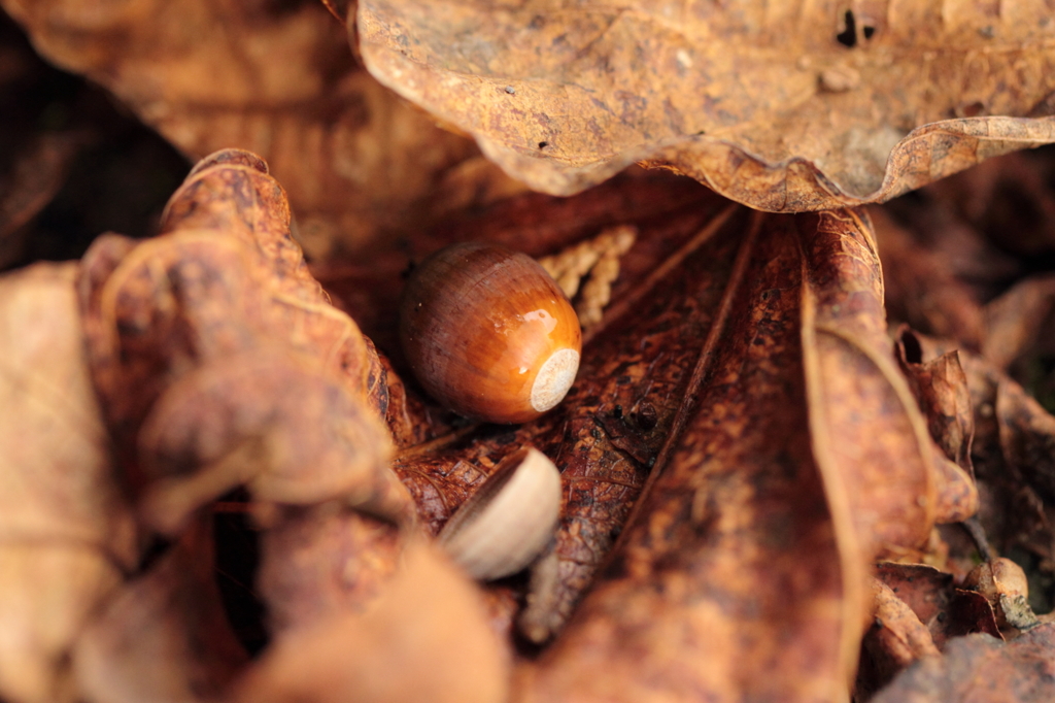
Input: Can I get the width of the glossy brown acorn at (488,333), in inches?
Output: 0.6in
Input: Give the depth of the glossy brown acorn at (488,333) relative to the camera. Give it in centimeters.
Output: 8.9cm
